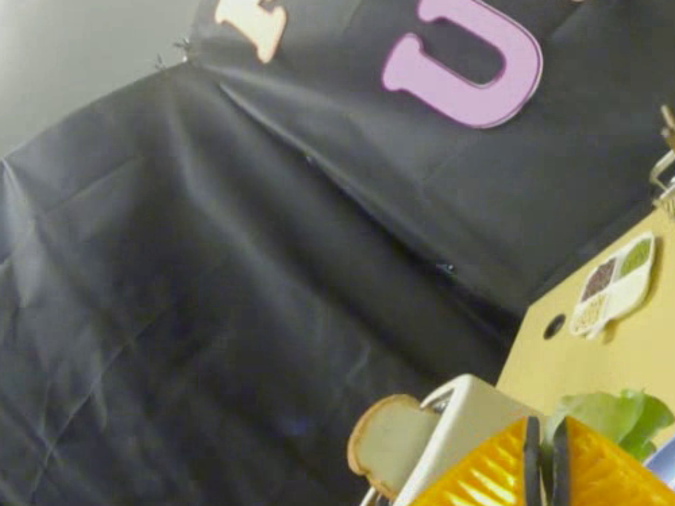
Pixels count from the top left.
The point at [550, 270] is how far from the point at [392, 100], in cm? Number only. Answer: 56.4
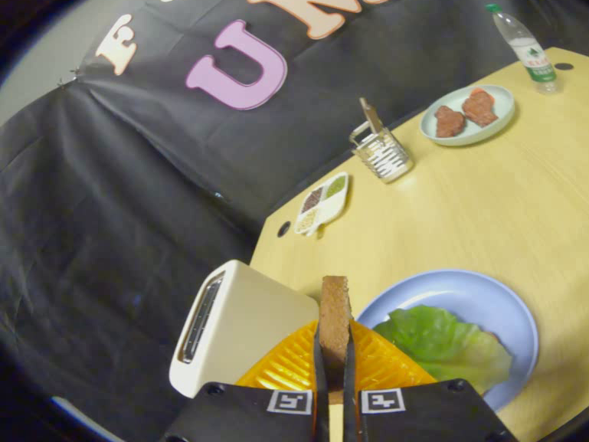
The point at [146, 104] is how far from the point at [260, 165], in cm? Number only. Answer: 56.8
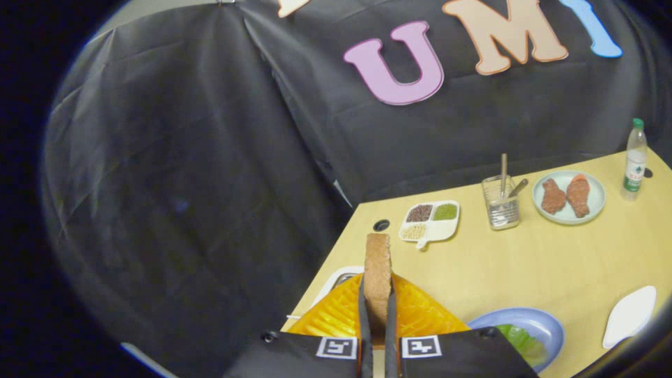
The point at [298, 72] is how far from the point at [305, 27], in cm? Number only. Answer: 22.3
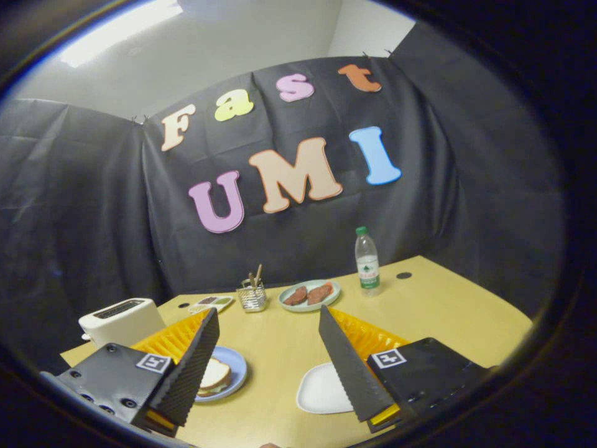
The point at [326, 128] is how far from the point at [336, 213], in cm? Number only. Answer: 47.0
